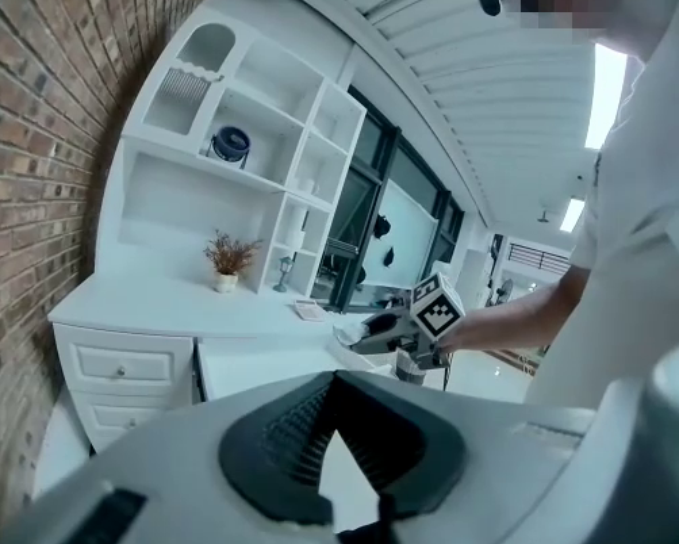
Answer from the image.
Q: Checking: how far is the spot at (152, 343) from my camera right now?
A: About 39.4 centimeters
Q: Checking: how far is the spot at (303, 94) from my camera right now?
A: About 94.8 centimeters
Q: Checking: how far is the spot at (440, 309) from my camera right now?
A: About 29.2 centimeters
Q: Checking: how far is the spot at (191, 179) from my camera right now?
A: About 80.0 centimeters
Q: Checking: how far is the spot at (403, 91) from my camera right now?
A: About 150.9 centimeters
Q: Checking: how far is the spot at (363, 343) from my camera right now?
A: About 34.7 centimeters
